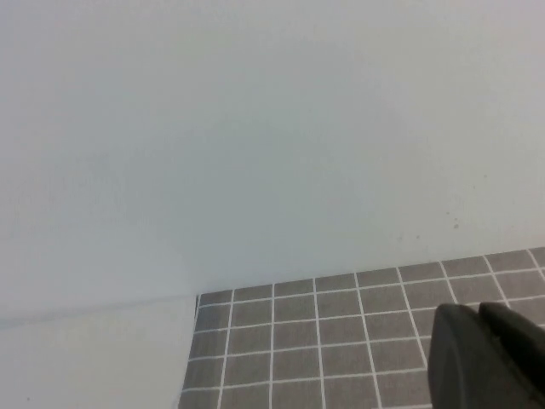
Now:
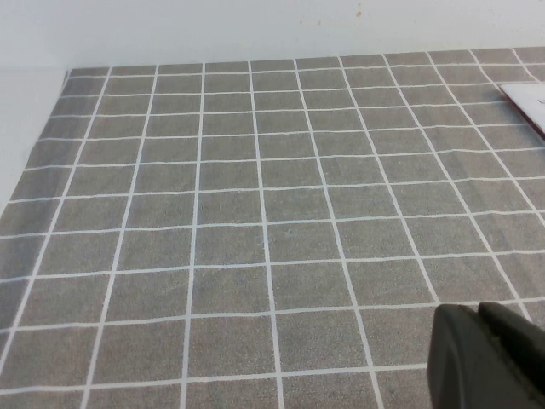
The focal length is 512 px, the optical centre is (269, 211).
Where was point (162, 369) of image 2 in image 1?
out of view
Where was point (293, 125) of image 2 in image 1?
[407, 359]
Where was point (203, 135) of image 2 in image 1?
[324, 375]
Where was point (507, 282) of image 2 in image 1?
out of view
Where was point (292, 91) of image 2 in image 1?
[400, 311]
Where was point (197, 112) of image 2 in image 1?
[315, 344]
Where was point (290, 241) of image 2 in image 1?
out of view
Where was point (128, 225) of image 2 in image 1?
out of view
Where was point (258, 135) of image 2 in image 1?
[374, 373]
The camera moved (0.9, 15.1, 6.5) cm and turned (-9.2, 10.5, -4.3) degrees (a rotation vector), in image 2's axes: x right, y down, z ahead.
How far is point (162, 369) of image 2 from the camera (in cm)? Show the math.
Same point in image 1: out of view, so can't triangulate
Depth by eye ≈ 28.1 cm
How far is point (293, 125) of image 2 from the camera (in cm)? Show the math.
Same point in image 1: (407, 359)
Lens distortion: small
With the camera's turn undone = (407, 359) rotated by (9.2, -10.5, 4.3) degrees = (299, 276)
Parallax in y = 276 - 125 = 151 px
Pixels from centre = 276 - 211 = 65 px
Depth = (focal length · move down - pixels from centre · move ahead) / parallax = (512 · 15.1 - 65 · 6.5) / 151 = (7731.2 - 422.5) / 151 = 7308.7 / 151 = 48.4 cm
